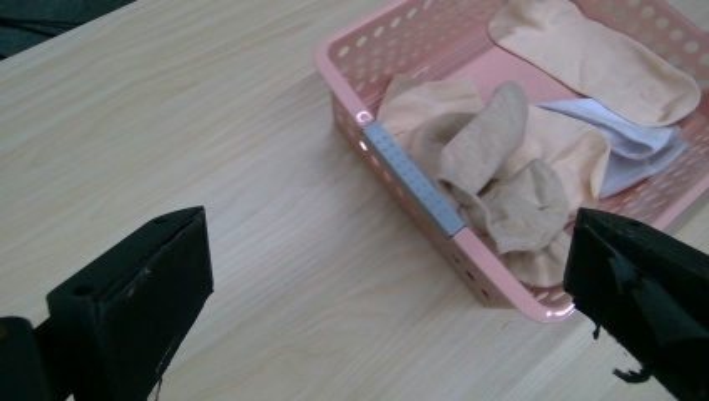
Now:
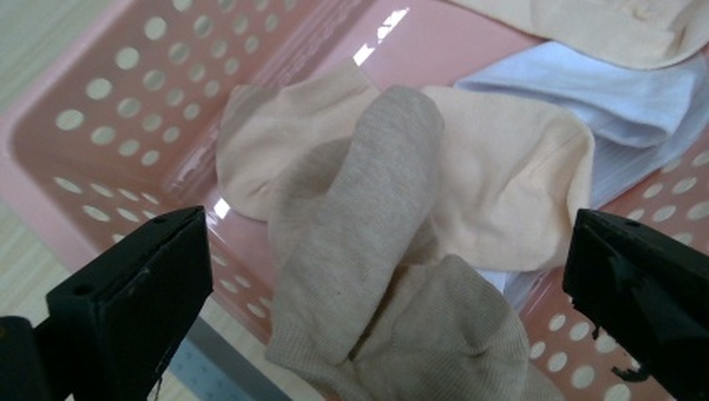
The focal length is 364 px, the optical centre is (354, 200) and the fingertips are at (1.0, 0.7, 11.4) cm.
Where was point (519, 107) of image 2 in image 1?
[569, 121]
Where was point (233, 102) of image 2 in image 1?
[395, 81]
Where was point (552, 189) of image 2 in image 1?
[581, 173]
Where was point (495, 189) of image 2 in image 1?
[549, 161]
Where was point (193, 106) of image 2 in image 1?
[377, 74]
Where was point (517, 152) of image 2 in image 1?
[564, 143]
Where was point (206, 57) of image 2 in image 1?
[399, 49]
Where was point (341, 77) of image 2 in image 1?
[462, 85]
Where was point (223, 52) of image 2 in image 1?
[405, 50]
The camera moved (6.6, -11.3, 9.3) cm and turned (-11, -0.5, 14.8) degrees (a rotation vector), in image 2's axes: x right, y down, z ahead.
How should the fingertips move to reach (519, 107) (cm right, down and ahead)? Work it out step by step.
Same point in image 1: (569, 121)
Lens distortion: small
Corrected for the turn = (569, 121) rotated by (11, 0.5, -14.8) degrees = (551, -15)
Disparity in y = -15 − 107 = -122 px
Pixels from centre = -15 − 200 = -215 px
Depth = (focal length × move down − pixels from centre × move ahead) / disparity = (364 × (-11.3) − (-215) × 9.3) / (-122) = (-4113.2 − (-1999.5)) / (-122) = -2113.7 / (-122) = 17.3 cm
Right of the camera = (x − centre x) × depth / focal length = (519 − 354) × 17.3 / 364 = 7.8 cm
Down from the camera = (y − centre y) × depth / focal length = (107 − 200) × 17.3 / 364 = -4.4 cm
Offset = (right, down, depth) − fingertips = (7.8, -4.4, 17.3) − (1.0, 0.7, 11.4) = (6.8, -5.1, 5.9) cm
If I closed now, would that point be between the fingertips? no
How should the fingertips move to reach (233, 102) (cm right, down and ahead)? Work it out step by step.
Same point in image 1: (395, 81)
Lens distortion: small
Corrected for the turn = (395, 81) rotated by (11, 0.5, -14.8) degrees = (358, -10)
Disparity in x = 358 − 233 = 125 px
Pixels from centre = 358 − 354 = 4 px
Depth = (focal length × move right − pixels from centre × move ahead) / disparity = (364 × 6.6 − 4 × 9.3) / 125 = (2402.4 − 37.2) / 125 = 2365.2 / 125 = 18.9 cm
Right of the camera = (x − centre x) × depth / focal length = (233 − 354) × 18.9 / 364 = -6.3 cm
Down from the camera = (y − centre y) × depth / focal length = (102 − 200) × 18.9 / 364 = -5.1 cm
Offset = (right, down, depth) − fingertips = (-6.3, -5.1, 18.9) − (1.0, 0.7, 11.4) = (-7.3, -5.8, 7.5) cm
If I closed now, would that point be between the fingertips? no
